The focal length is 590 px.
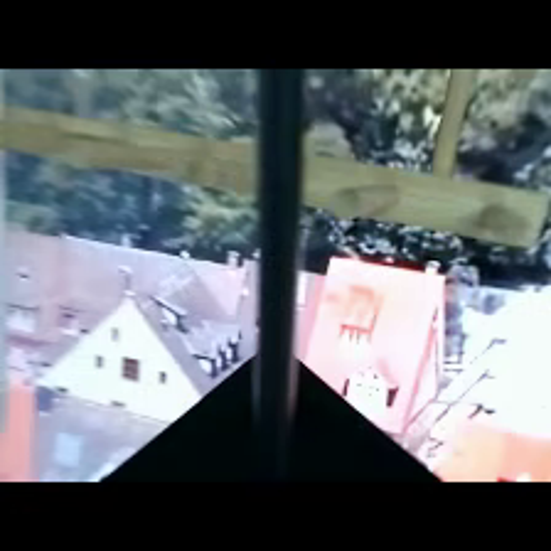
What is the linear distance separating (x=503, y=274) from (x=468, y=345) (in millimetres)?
32

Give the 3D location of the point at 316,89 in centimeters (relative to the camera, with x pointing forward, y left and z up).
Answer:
(24.7, -2.5, 8.2)

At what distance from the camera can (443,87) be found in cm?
22.9

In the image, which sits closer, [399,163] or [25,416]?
[399,163]

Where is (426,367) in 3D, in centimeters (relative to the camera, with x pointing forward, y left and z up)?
(24.4, -7.0, -3.4)

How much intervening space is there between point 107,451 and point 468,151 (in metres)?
0.229

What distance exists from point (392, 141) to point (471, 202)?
40 millimetres

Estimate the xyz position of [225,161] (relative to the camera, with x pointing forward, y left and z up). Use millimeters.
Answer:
(268, 14, 56)

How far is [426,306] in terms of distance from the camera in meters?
0.241

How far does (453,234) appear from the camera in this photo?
23.4 centimetres

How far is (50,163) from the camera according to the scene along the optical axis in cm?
30.4

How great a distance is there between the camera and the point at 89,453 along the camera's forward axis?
31.7 centimetres

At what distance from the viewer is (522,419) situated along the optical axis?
23.3 centimetres

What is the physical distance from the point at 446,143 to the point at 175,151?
121 millimetres

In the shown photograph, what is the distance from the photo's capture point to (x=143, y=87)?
10.98 inches

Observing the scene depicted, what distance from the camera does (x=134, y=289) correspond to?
0.965 feet

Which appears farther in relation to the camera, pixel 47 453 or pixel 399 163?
pixel 47 453

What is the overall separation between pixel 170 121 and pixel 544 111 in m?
0.158

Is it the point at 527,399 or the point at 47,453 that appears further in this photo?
the point at 47,453

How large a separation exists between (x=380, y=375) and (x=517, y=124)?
0.369 ft

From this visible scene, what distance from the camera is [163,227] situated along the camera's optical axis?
28.4 centimetres
